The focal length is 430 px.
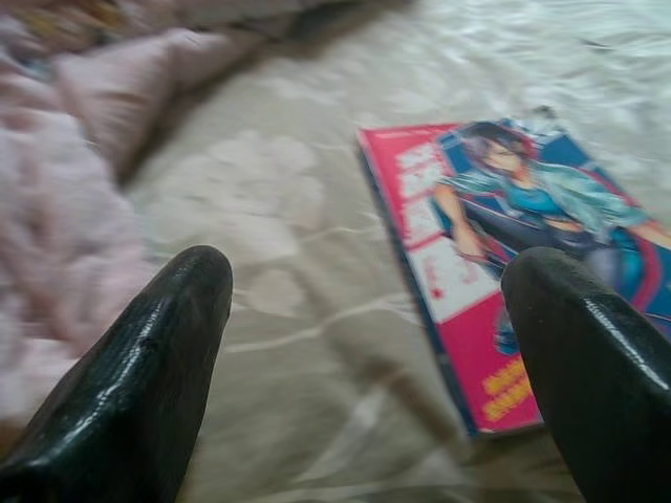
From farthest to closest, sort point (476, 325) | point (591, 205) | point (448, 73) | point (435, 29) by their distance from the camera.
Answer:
point (435, 29), point (448, 73), point (591, 205), point (476, 325)

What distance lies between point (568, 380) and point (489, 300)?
0.140 m

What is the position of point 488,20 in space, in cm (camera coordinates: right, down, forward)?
(16.1, -24.9, 45.0)

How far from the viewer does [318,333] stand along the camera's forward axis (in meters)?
0.200

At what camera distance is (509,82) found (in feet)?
1.205

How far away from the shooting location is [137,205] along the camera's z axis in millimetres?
244

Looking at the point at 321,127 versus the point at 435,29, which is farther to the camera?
the point at 435,29

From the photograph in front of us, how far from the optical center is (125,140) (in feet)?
0.857

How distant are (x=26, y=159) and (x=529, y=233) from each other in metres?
0.266

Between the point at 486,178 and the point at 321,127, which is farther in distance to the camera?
the point at 321,127

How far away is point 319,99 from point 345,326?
0.202 metres

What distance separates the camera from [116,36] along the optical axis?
30.8 cm

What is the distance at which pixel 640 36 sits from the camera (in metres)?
0.444

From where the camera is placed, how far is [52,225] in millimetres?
189

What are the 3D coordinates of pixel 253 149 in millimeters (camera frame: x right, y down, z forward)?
(-58, -69, 284)

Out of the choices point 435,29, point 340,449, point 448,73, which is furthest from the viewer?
point 435,29

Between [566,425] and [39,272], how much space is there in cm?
19.5

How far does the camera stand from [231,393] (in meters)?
0.180

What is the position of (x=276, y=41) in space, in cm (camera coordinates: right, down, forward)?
(-5.7, -19.4, 38.7)

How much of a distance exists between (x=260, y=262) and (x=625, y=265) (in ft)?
0.641

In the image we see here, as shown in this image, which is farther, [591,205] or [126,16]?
[126,16]

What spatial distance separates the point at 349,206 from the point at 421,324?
0.086 metres

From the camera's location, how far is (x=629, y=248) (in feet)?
0.758
